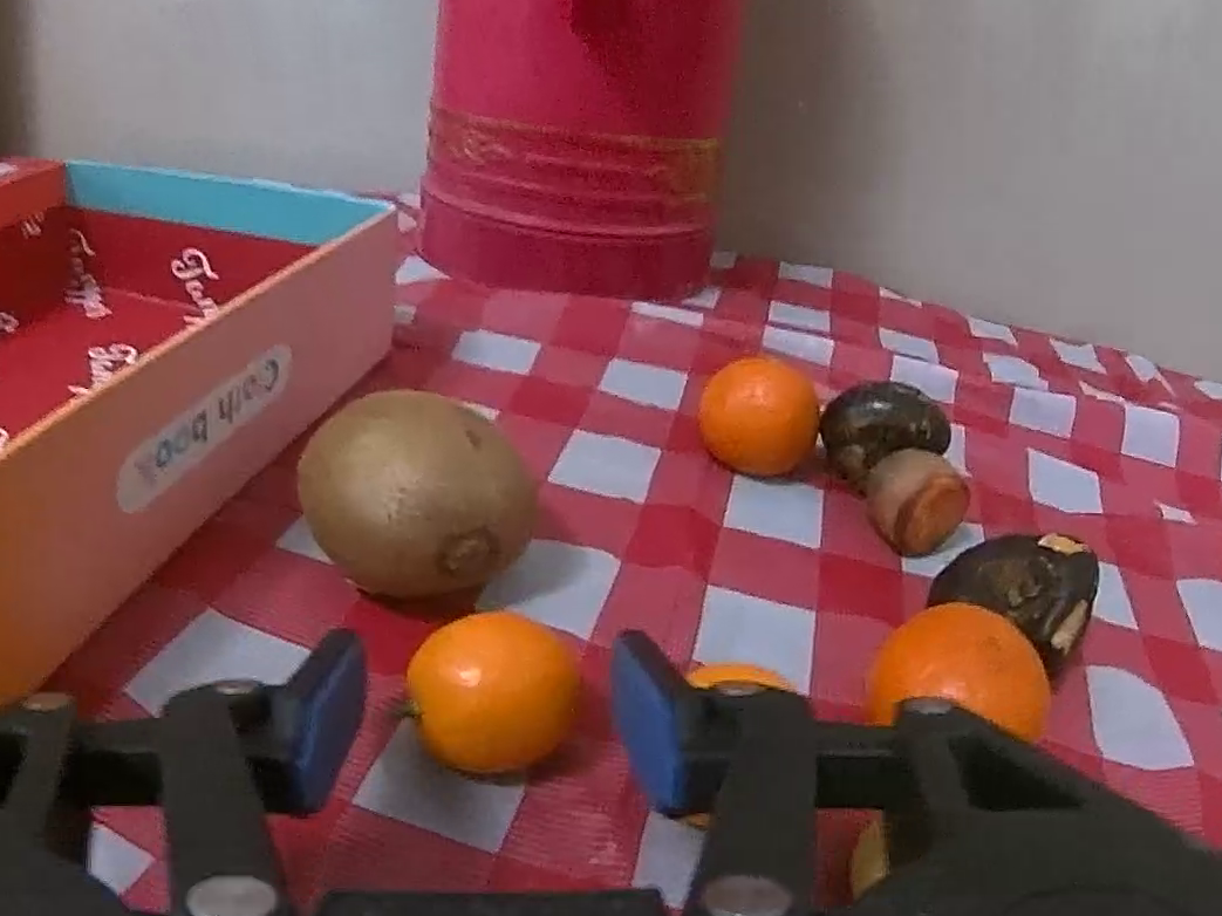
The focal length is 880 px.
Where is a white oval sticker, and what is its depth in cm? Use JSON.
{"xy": [204, 432], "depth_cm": 21.6}
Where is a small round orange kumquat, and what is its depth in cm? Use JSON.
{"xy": [493, 690], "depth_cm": 15.9}
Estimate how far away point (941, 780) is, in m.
0.071
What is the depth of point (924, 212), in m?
0.458
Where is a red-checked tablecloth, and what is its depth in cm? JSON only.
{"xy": [1220, 705], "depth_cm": 18.3}
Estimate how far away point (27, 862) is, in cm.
5.5
